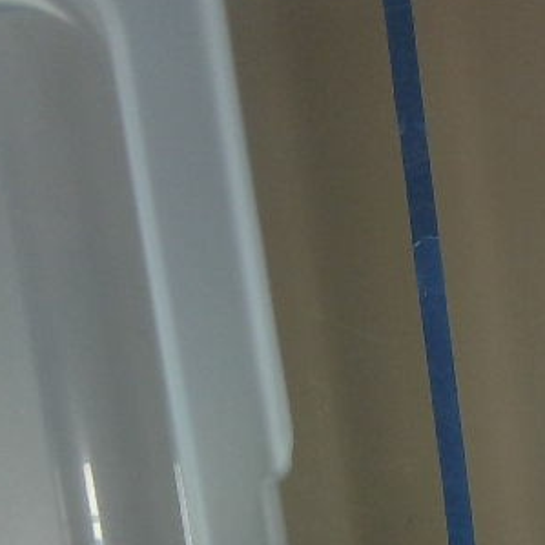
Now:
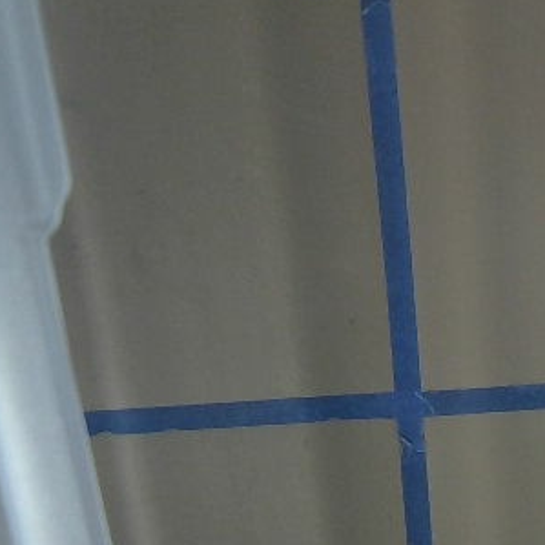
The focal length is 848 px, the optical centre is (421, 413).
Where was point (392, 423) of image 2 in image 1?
out of view
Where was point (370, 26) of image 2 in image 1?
[420, 256]
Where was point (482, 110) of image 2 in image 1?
[523, 323]
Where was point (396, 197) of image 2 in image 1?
[448, 403]
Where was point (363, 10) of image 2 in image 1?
[413, 243]
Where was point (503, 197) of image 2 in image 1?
out of view
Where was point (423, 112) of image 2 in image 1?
[470, 327]
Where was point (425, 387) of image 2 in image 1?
out of view
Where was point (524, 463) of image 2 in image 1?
out of view
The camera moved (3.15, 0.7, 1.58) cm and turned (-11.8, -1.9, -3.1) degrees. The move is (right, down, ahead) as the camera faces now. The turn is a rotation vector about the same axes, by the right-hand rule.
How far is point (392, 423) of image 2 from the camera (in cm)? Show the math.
In image 1: out of view, so can't triangulate
Depth by eye ≈ 32.2 cm
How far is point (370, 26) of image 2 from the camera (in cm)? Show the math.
In image 1: (420, 256)
Lens distortion: small
With the camera's turn undone = (420, 256) rotated by (11.8, 1.9, 3.1) degrees = (463, 66)
Disparity in x = 463 - 370 = 93 px
Pixels from centre = 463 - 421 = 42 px
Depth = (focal length · move right - pixels from centre · move ahead) / disparity = (848 · 3.15 - 42 · 1.58) / 93 = (2671.2 - 66.36) / 93 = 2604.84 / 93 = 28.0 cm
